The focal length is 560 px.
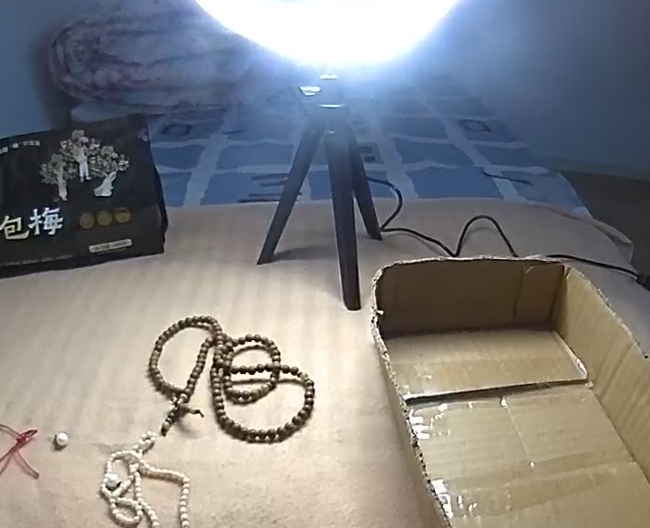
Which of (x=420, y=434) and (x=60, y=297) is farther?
(x=60, y=297)

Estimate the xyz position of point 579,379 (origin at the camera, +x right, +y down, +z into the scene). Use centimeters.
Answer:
(19.5, 8.1, 39.1)

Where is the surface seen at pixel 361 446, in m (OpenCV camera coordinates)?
(0.024, 0.117, 0.348)

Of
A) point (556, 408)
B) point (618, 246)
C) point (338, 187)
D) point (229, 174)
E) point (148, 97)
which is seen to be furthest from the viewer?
point (148, 97)

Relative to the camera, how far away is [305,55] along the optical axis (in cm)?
45.2

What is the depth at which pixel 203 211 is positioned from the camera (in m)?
0.676

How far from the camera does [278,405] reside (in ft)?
1.262

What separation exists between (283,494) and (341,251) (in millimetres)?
243

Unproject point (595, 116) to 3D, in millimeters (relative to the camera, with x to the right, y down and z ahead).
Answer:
(900, -532, 1697)

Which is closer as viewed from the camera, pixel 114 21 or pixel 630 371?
pixel 630 371

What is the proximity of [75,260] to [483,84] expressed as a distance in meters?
1.459

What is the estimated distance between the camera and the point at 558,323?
1.449 feet

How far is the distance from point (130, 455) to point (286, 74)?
102.2 cm

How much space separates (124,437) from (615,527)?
0.329 metres

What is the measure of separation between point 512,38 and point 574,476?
1598mm

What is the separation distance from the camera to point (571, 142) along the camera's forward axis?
1.750m

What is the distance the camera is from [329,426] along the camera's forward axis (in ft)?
1.197

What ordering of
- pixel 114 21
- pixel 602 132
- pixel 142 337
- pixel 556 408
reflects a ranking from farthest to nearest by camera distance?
pixel 602 132 > pixel 114 21 > pixel 142 337 > pixel 556 408

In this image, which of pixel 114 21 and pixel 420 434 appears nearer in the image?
pixel 420 434

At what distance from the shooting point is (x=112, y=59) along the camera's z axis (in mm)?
1137

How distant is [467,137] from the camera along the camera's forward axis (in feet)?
3.317

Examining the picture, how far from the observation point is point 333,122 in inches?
19.09

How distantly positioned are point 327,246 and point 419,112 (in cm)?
67.3
